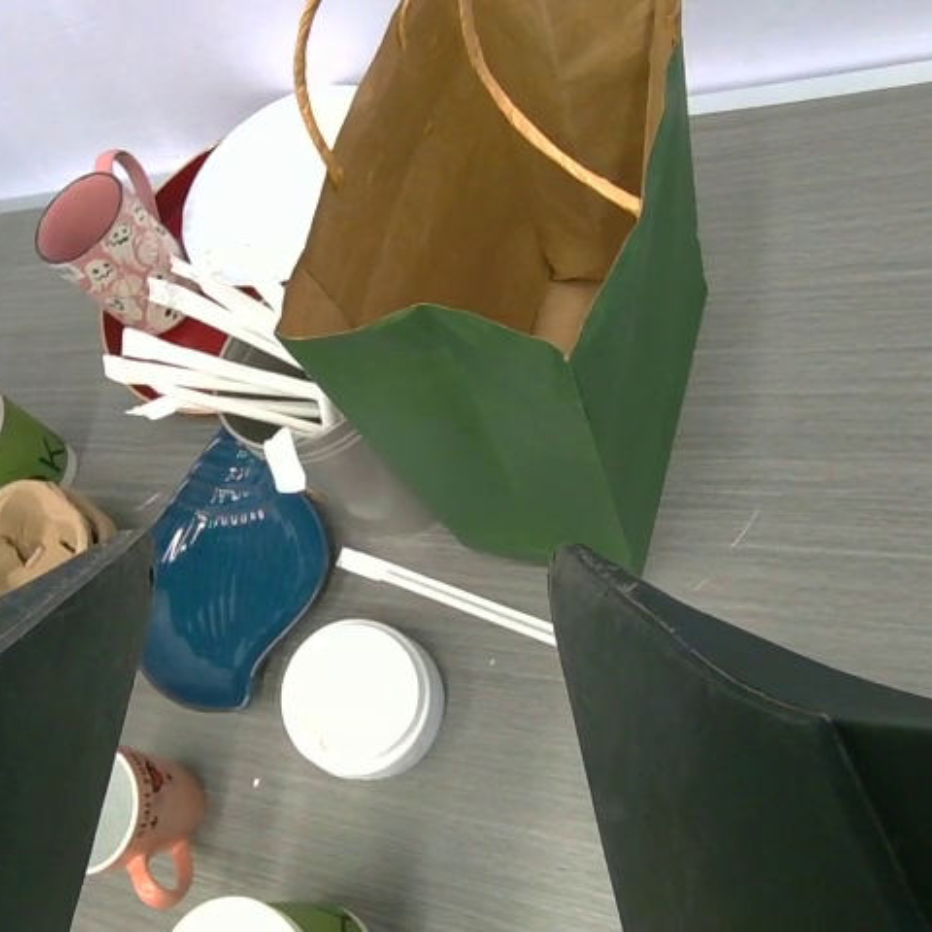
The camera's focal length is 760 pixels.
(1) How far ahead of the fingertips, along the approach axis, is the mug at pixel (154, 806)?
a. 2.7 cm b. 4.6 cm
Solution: b.
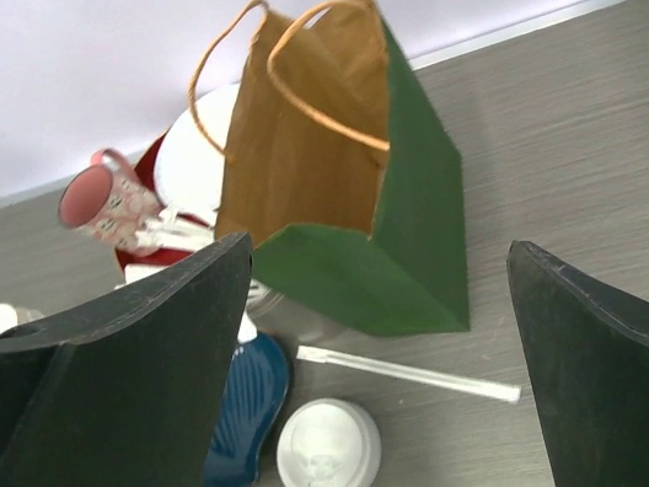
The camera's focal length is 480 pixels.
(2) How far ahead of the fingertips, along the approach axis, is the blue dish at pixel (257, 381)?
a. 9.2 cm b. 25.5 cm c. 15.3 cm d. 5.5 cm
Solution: a.
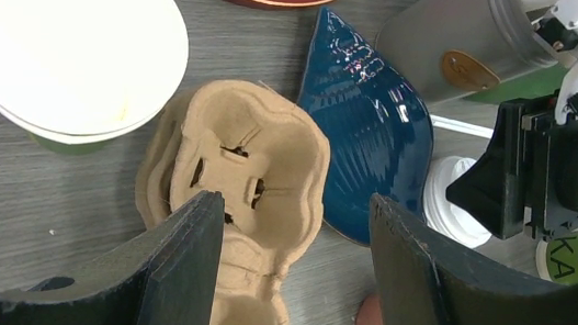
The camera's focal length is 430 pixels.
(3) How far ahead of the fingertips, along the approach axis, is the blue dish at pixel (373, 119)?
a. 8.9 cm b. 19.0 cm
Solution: b.
